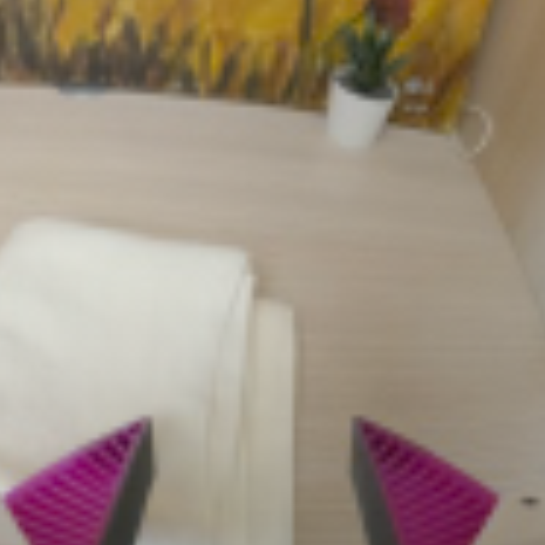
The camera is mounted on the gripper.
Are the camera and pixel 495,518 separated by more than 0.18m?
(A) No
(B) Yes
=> (A)
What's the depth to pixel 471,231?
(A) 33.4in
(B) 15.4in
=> (B)
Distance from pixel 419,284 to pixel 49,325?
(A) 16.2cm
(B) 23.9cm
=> (B)
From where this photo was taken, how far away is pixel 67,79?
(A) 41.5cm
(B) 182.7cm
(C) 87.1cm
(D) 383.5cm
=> (A)
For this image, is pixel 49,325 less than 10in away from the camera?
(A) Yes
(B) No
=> (A)
